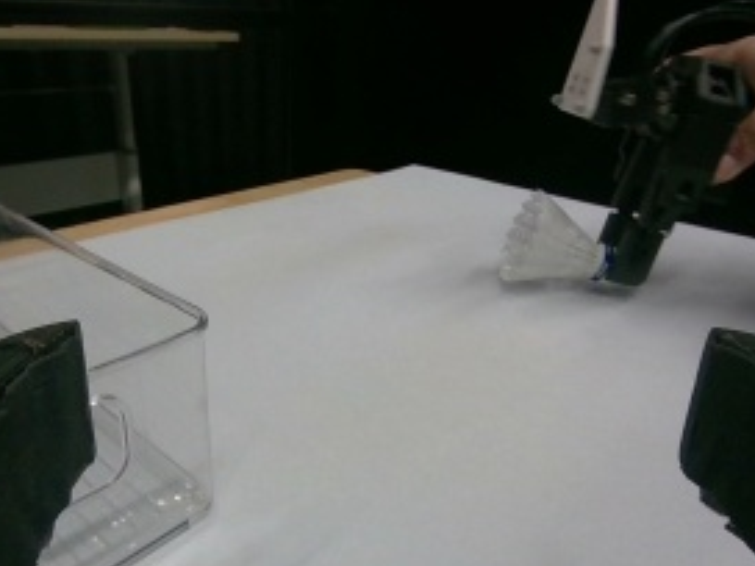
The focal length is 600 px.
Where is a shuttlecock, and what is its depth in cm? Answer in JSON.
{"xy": [550, 242], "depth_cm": 40.7}
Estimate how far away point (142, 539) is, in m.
0.198
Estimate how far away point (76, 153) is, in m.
1.997
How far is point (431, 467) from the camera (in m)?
0.250
